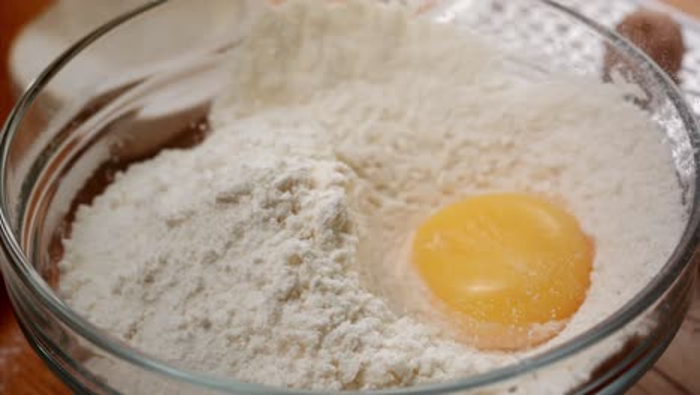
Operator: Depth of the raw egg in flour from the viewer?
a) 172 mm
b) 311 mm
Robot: b
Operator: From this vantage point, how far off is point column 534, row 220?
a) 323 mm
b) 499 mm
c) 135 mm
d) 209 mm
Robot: a
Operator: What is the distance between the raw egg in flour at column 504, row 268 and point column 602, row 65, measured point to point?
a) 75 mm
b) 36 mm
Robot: a
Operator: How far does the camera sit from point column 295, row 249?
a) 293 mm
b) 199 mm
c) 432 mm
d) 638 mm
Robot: a
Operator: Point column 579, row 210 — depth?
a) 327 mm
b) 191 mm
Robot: a
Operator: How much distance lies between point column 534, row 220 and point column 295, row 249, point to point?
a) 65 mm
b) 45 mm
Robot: a
